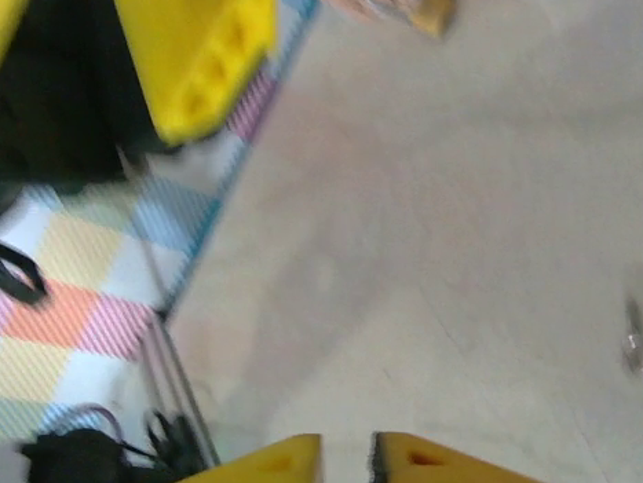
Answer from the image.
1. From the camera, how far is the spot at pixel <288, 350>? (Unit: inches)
The depth is 17.6in.
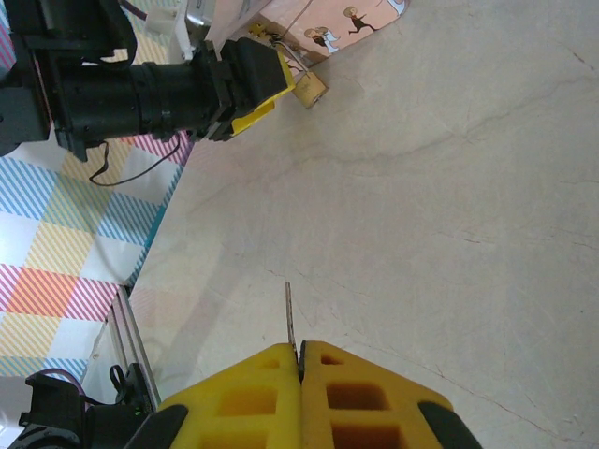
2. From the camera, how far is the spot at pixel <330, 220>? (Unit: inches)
The depth is 12.4in.
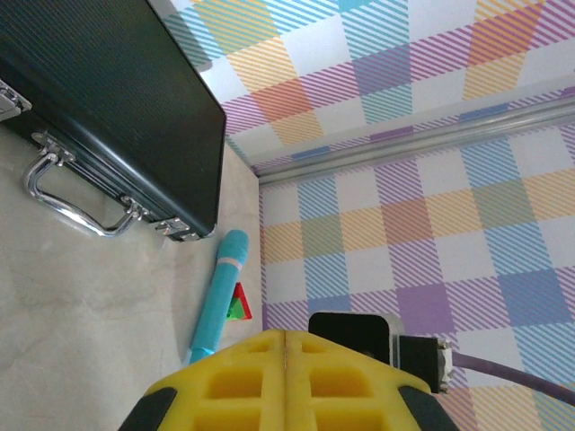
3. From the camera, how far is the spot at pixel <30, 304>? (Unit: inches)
The depth is 10.4in.
